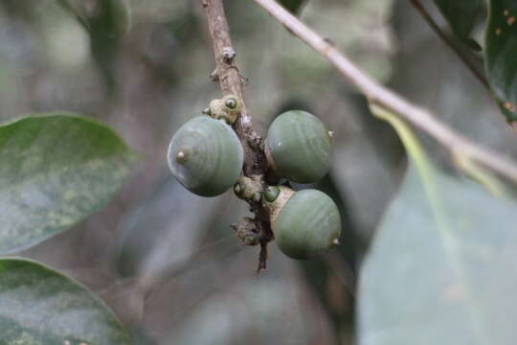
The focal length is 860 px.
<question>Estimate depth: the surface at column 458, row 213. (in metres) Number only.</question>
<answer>0.164</answer>
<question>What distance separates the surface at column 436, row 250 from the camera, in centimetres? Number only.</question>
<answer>15.9</answer>
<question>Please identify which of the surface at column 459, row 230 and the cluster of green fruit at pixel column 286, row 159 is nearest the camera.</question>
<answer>surface at column 459, row 230</answer>
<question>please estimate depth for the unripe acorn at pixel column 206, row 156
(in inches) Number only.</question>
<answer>7.5</answer>
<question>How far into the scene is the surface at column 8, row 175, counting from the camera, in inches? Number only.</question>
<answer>8.6</answer>
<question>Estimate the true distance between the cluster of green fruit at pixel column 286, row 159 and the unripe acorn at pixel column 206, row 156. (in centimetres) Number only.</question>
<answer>2.2</answer>
